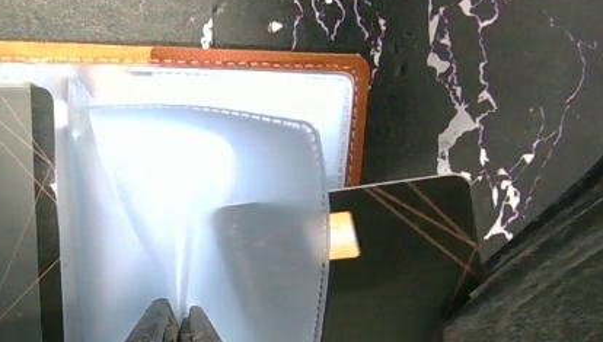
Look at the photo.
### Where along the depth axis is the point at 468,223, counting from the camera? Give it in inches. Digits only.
5.3

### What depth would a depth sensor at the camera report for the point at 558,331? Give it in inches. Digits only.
5.0

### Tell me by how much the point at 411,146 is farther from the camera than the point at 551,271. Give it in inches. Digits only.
2.7

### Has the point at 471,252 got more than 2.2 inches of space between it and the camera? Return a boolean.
true

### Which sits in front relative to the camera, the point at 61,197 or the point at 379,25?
point at 61,197

